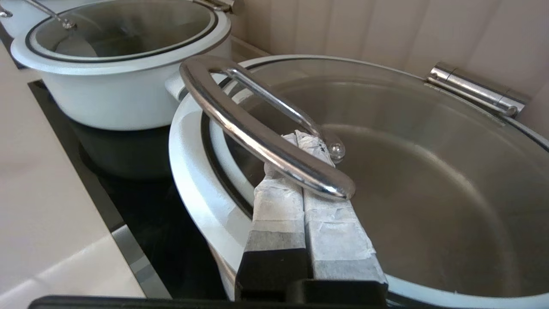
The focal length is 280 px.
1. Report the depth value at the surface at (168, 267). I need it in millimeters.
280 millimeters.
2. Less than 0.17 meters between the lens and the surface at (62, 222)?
No.
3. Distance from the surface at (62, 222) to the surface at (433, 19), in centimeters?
51.9 centimeters.
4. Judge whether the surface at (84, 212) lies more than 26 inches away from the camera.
No.
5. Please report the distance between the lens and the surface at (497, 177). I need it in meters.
0.258 meters.
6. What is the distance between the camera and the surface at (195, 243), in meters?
0.301 meters.
